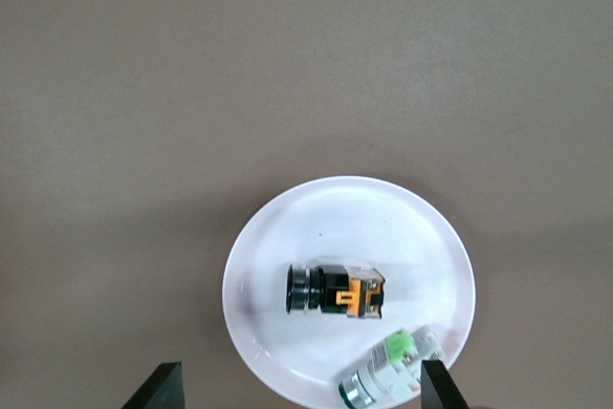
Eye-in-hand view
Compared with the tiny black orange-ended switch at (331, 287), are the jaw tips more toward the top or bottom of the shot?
bottom
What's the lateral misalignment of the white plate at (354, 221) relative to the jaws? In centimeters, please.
right: 3.2 cm
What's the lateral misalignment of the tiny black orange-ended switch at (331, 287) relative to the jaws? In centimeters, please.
right: 1.4 cm
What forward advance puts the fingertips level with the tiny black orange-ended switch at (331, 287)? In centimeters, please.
11.0 cm
